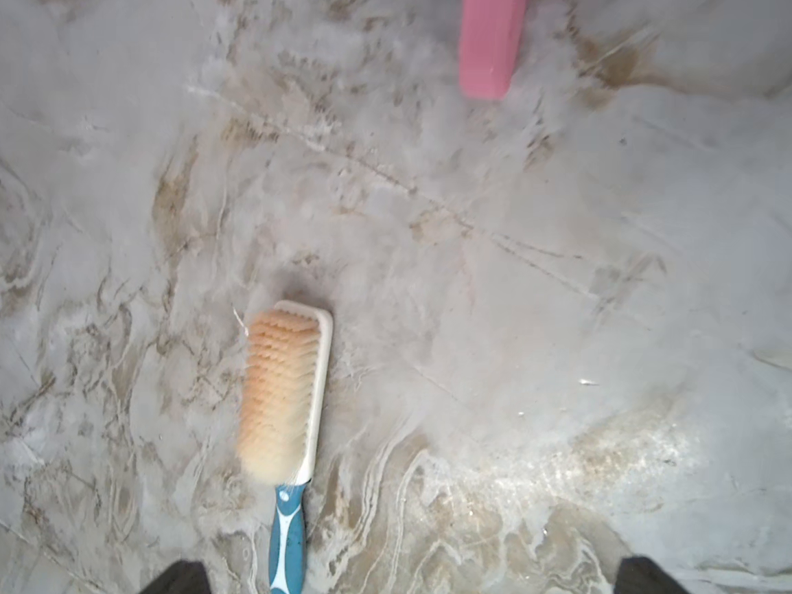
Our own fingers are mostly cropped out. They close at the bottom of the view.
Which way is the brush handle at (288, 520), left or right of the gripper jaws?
left
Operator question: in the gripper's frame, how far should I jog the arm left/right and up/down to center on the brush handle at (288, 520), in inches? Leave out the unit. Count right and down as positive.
[-2.9, 5.1]
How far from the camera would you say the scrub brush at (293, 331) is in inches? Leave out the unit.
8.7
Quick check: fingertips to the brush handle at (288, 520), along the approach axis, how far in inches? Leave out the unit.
5.1
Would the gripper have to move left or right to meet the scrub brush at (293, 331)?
left
